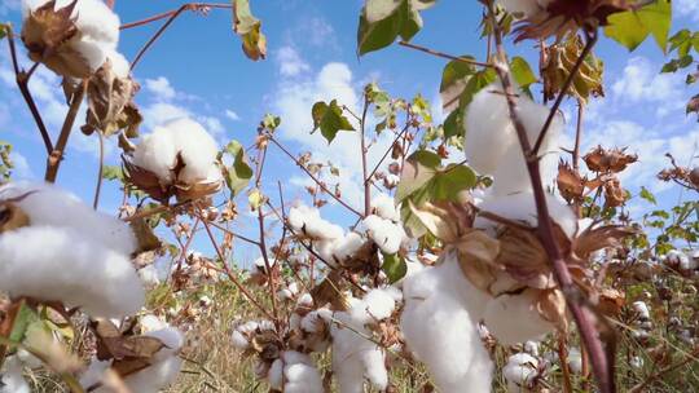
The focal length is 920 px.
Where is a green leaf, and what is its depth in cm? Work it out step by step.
Location: (237, 168)
Endpoints: (236, 141), (237, 194)
Size in pixels = √((237 - 236)² + (194 - 141)²) = 53 px
True size ≈ 5.4 cm
Depth = focal length × true size / size in pixels = 920 × 5.4 / 53 = 93.7 cm
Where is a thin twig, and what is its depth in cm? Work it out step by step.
Location: (26, 92)
Endpoints: (8, 26), (49, 153)
Size in pixels = √((49 - 8)² + (153 - 26)²) = 133 px
True size ≈ 9.3 cm
Depth = focal length × true size / size in pixels = 920 × 9.3 / 133 = 64.3 cm
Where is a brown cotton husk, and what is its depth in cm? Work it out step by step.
Location: (111, 104)
Endpoints: (105, 62), (117, 131)
Size in pixels = √((117 - 105)² + (131 - 62)²) = 70 px
True size ≈ 5.1 cm
Depth = focal length × true size / size in pixels = 920 × 5.1 / 70 = 67.0 cm
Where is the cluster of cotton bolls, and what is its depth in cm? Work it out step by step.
Location: (354, 239)
Endpoints: (297, 233), (403, 229)
Size in pixels = √((403 - 297)² + (233 - 229)²) = 106 px
True size ≈ 12.4 cm
Depth = focal length × true size / size in pixels = 920 × 12.4 / 106 = 107.6 cm
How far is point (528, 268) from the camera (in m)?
0.515
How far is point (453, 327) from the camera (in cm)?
54.6
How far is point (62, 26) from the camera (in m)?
0.623
